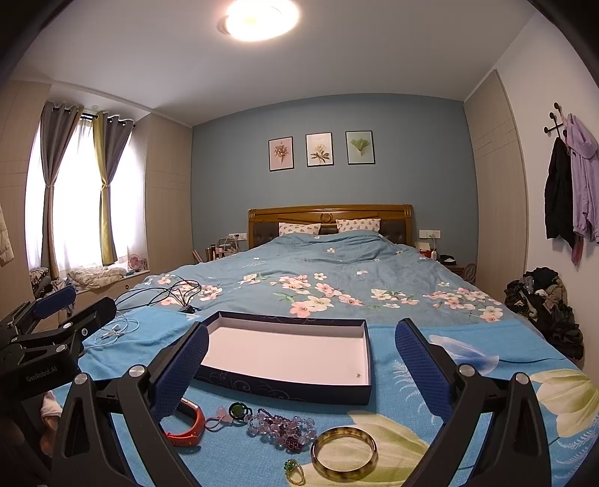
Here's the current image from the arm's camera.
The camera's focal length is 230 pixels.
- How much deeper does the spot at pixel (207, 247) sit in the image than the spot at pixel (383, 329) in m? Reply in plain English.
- Around 2.5m deeper.
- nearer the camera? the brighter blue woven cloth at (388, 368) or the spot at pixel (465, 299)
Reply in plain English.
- The brighter blue woven cloth at (388, 368) is closer.
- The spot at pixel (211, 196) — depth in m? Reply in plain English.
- Roughly 2.8m from the viewpoint.
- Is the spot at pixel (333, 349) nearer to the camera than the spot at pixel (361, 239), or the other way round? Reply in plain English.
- I'd say the spot at pixel (333, 349).
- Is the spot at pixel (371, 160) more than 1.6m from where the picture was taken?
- Yes
